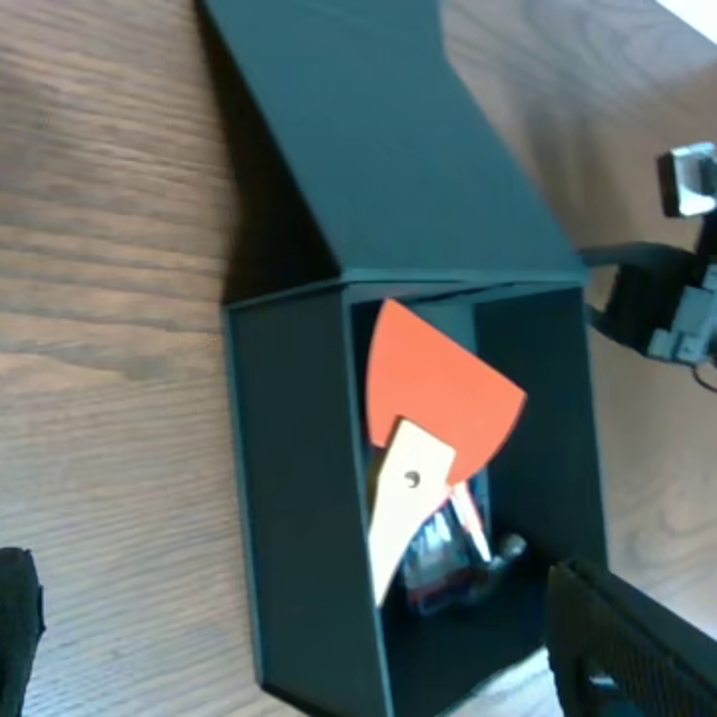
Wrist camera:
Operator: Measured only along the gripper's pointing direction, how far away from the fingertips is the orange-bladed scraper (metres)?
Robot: roughly 0.22 metres
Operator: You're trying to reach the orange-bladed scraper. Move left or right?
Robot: right
